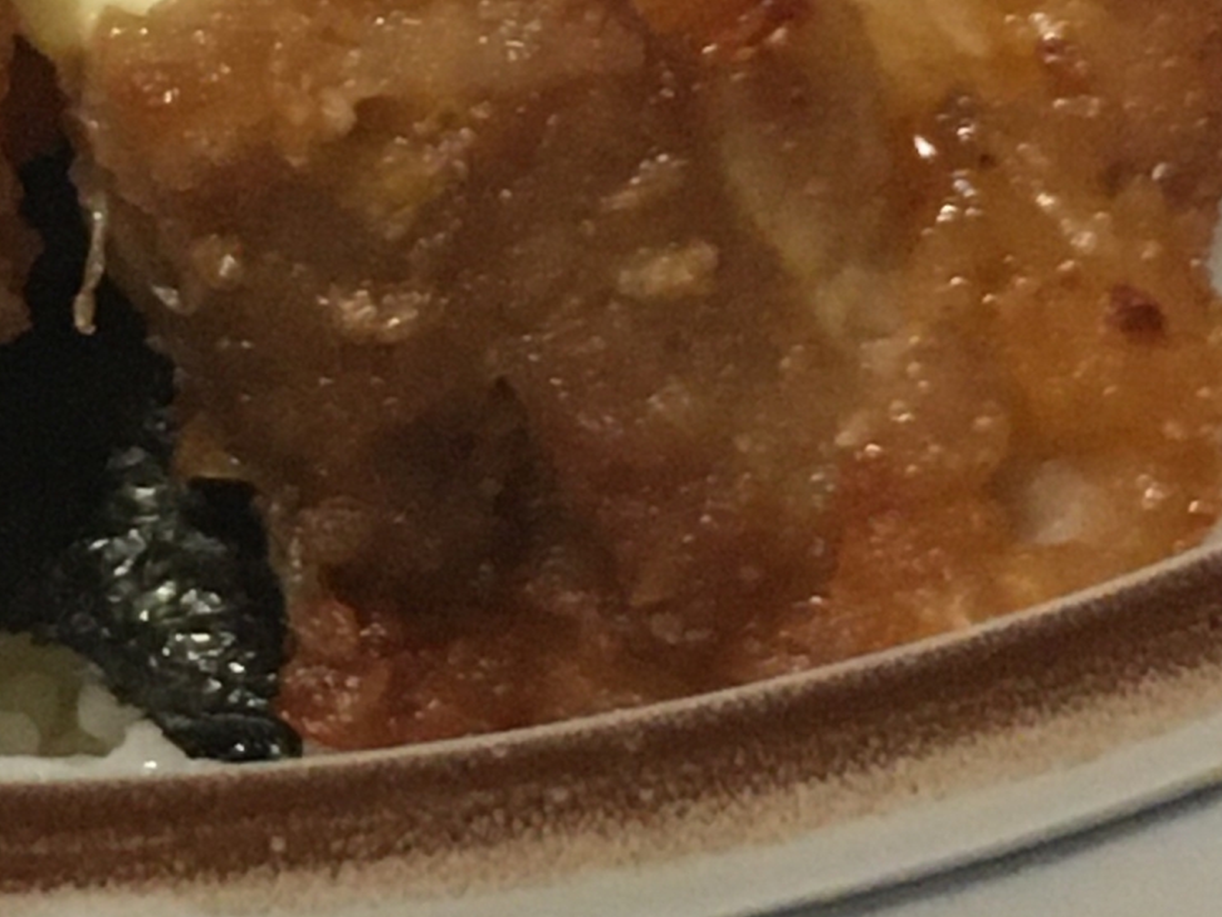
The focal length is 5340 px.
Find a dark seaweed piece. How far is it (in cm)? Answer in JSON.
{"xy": [85, 512], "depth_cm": 21.4}
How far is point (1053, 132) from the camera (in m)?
0.200
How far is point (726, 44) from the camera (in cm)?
19.1
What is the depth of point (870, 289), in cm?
19.5
